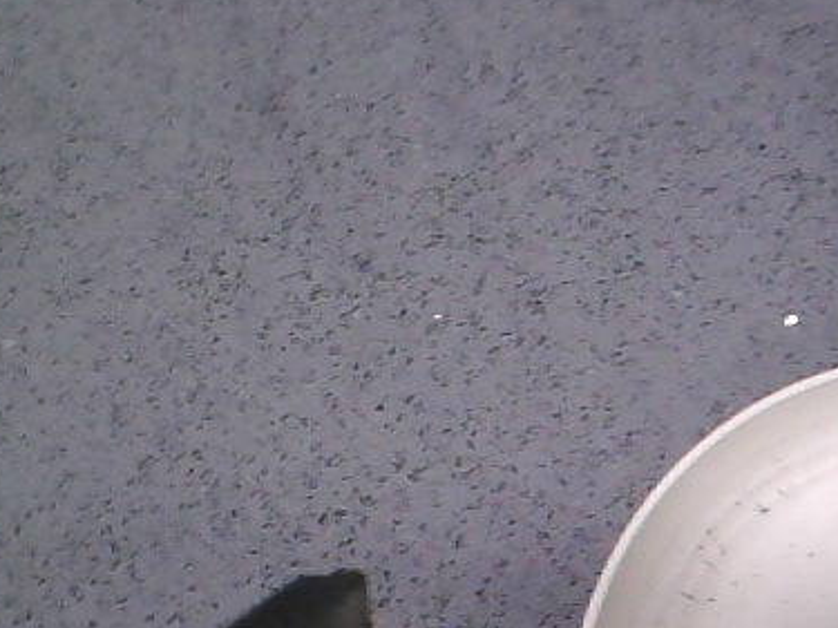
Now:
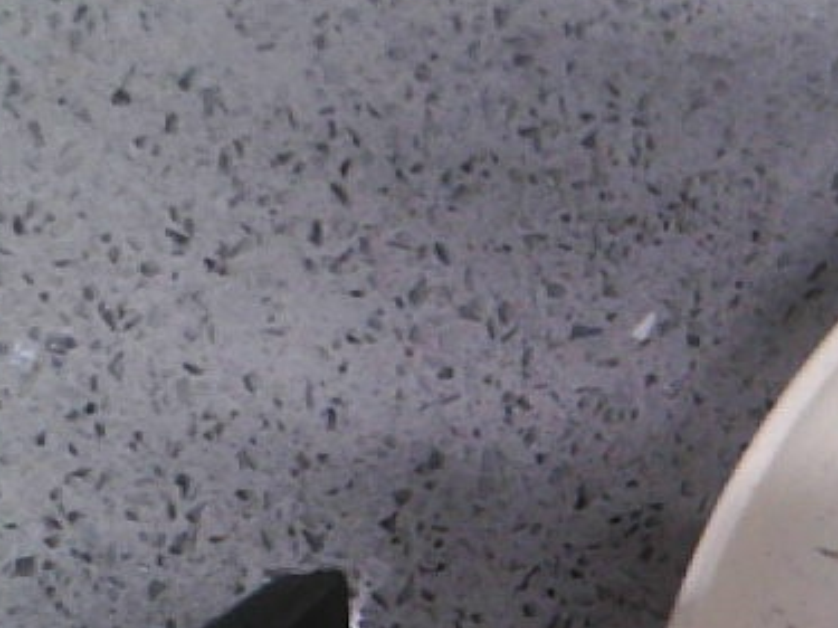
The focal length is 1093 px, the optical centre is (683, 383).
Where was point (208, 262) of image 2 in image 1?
[415, 474]
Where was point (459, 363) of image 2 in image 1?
[520, 514]
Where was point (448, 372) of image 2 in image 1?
[515, 518]
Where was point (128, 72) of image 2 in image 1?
[390, 397]
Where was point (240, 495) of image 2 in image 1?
[417, 575]
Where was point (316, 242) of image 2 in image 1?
[462, 464]
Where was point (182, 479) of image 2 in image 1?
[392, 568]
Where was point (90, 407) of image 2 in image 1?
[356, 537]
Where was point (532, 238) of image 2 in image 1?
[558, 459]
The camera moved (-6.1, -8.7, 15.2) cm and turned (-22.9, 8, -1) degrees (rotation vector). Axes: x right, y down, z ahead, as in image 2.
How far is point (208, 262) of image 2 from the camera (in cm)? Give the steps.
Same point in image 1: (415, 474)
Lens distortion: small
Corrected for the turn = (415, 474) rotated by (22.9, -8, 1) degrees = (228, 11)
Parallax in y = 11 - 262 = -251 px
Pixels from centre = 11 - 383 = -372 px
Depth = (focal length · move down - pixels from centre · move ahead) / parallax = (1093 · (-8.7) - (-372) · 15.2) / (-251) = (-9509.1 - (-5654.4)) / (-251) = -3854.7 / (-251) = 15.4 cm
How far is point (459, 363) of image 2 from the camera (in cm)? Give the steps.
Same point in image 1: (520, 514)
Lens distortion: small
Corrected for the turn = (520, 514) rotated by (22.9, -8, 1) degrees = (351, 60)
Parallax in y = 60 - 363 = -303 px
Pixels from centre = 60 - 383 = -323 px
Depth = (focal length · move down - pixels from centre · move ahead) / parallax = (1093 · (-8.7) - (-323) · 15.2) / (-303) = (-9509.1 - (-4909.6)) / (-303) = -4599.5 / (-303) = 15.2 cm
